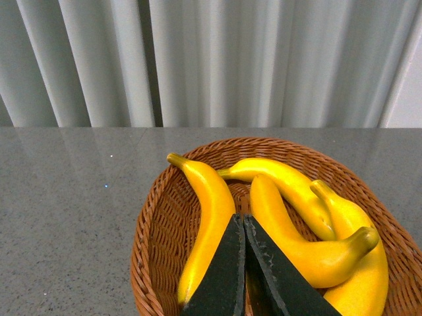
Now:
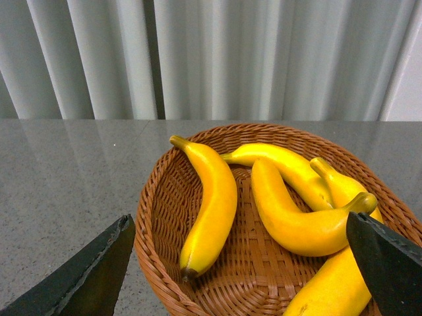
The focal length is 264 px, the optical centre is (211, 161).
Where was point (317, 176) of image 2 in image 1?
[317, 198]
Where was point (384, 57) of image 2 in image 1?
[385, 63]
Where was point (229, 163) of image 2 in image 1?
[228, 179]
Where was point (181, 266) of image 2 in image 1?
[179, 301]
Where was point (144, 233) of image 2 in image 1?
[141, 266]
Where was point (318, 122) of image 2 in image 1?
[317, 129]
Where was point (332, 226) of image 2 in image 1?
[334, 259]
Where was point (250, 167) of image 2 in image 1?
[248, 183]
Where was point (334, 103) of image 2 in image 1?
[334, 109]
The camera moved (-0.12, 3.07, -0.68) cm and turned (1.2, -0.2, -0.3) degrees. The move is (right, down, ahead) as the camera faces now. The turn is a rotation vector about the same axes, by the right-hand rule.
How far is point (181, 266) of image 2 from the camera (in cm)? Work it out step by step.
Match in image 1: (179, 301)
Lens distortion: small
Without the rotation = (179, 301) rotated by (-1.2, 0.2, 0.3) degrees = (179, 308)
Disparity in y = 308 - 266 = 42 px
Pixels from centre = 308 - 161 = 147 px
Depth = (focal length * move down - pixels from centre * move ahead) / disparity = (264 * 3.07 - 147 * (-0.68)) / 42 = (810.48 - (-99.96)) / 42 = 910.44 / 42 = 21.7 cm
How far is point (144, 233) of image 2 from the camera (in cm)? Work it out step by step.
Match in image 1: (141, 266)
Lens distortion: small
Without the rotation = (141, 266) rotated by (-1.2, 0.2, 0.3) degrees = (141, 272)
Disparity in y = 272 - 233 = 39 px
Pixels from centre = 272 - 161 = 111 px
Depth = (focal length * move down - pixels from centre * move ahead) / disparity = (264 * 3.07 - 111 * (-0.68)) / 39 = (810.48 - (-75.48)) / 39 = 885.96 / 39 = 22.7 cm
